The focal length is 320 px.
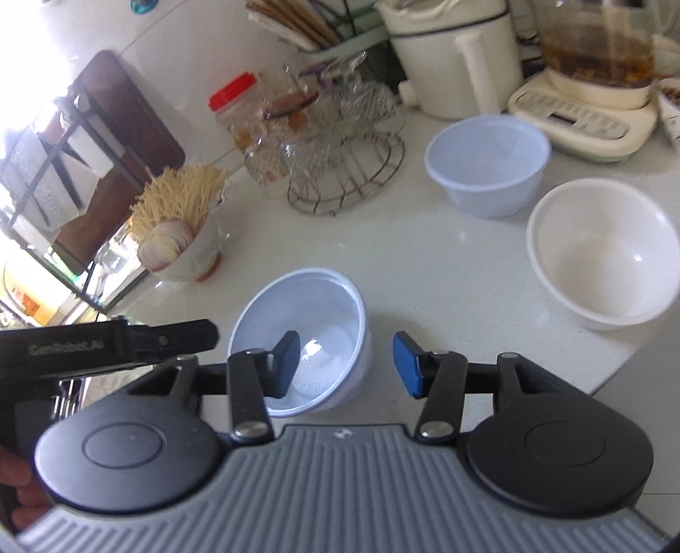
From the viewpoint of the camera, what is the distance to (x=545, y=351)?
17.0cm

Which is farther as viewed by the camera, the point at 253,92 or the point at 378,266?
the point at 253,92

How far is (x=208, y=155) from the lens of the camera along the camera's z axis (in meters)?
0.545

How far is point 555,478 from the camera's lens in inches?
1.39

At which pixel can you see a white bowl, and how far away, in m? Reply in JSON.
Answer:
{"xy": [603, 251], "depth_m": 0.179}

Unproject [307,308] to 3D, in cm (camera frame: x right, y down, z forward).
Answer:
(-2.7, 3.3, 22.8)

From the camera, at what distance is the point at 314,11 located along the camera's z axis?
0.383m

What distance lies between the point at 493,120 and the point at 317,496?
0.329 metres

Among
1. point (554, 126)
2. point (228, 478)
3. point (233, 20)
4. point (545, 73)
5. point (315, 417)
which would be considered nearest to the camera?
point (228, 478)

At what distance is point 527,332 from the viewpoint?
0.185 m

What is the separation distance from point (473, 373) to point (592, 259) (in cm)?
17.9

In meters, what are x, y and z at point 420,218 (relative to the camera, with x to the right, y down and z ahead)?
(0.072, -0.043, 0.294)

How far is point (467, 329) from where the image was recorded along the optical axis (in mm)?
207

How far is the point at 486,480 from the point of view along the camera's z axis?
0.040m

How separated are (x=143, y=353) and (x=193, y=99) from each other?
0.514 m

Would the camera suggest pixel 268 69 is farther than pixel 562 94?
Yes

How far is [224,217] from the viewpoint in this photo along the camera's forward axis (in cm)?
48.5

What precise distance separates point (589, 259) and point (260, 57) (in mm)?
555
